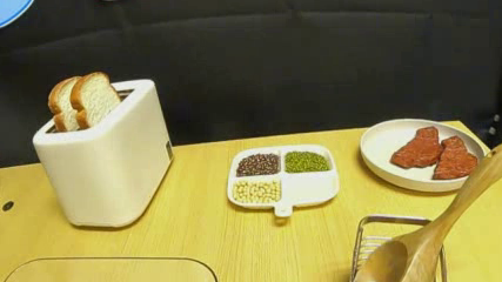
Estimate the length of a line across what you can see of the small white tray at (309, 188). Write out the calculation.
Real span ≈ 16.6 cm
Edges: (226, 181), (339, 181)
Span in the image = 339 - 226 = 113 px
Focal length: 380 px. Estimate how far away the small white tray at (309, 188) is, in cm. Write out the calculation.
Depth = focal length × real span / span in the image = 380 × 16.6 / 113 = 55.8 cm
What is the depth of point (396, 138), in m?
0.61
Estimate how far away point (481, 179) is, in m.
0.24
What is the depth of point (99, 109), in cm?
47.0
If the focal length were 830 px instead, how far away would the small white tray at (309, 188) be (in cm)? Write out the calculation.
Depth = focal length × real span / span in the image = 830 × 16.6 / 113 = 121.9 cm
